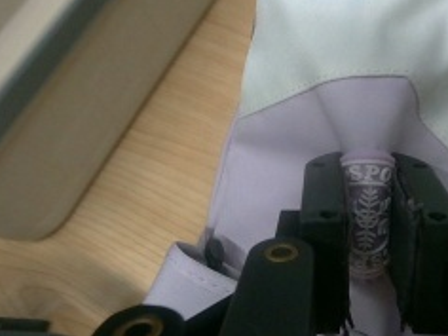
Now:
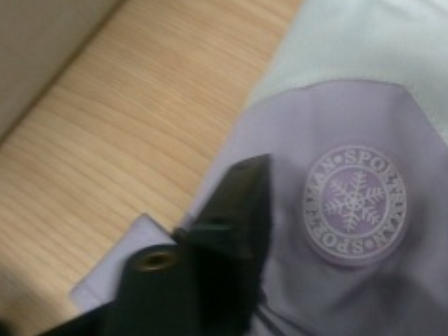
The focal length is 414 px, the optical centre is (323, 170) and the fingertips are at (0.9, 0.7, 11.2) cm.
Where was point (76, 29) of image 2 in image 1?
[145, 84]
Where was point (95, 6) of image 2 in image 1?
[157, 65]
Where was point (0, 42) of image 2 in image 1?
[97, 102]
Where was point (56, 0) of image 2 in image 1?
[132, 65]
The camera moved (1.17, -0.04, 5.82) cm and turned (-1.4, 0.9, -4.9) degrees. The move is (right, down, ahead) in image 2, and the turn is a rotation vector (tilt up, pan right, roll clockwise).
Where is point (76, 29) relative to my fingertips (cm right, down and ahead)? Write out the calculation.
Match in image 1: (145, 84)
Lens distortion: small
Without the rotation = (145, 84) rotated by (1.4, -0.9, 4.9) degrees = (145, 57)
Disparity in x = 145 - 76 = 69 px
Pixels from centre = 145 - 323 = -178 px
Depth = (focal length * move right - pixels from centre * move ahead) / disparity = (414 * 1.17 - (-178) * 5.82) / 69 = (484.38 - (-1035.96)) / 69 = 1520.34 / 69 = 22.0 cm
Right of the camera ~ -13.3 cm
Down from the camera ~ -7.6 cm
Offset = (right, down, depth) - fingertips = (-13.3, -7.6, 22.0) - (0.9, 0.7, 11.2) = (-14.2, -8.3, 10.8) cm
Between the fingers? no
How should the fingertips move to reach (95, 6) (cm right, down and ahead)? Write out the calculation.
Match in image 1: (157, 65)
Lens distortion: small
Without the rotation = (157, 65) rotated by (1.4, -0.9, 4.9) degrees = (158, 39)
Disparity in x = 158 - 95 = 63 px
Pixels from centre = 158 - 323 = -165 px
Depth = (focal length * move right - pixels from centre * move ahead) / disparity = (414 * 1.17 - (-165) * 5.82) / 63 = (484.38 - (-960.3)) / 63 = 1444.68 / 63 = 22.9 cm
Right of the camera ~ -12.7 cm
Down from the camera ~ -9.2 cm
Offset = (right, down, depth) - fingertips = (-12.7, -9.2, 22.9) - (0.9, 0.7, 11.2) = (-13.6, -9.9, 11.7) cm
Between the fingers? no
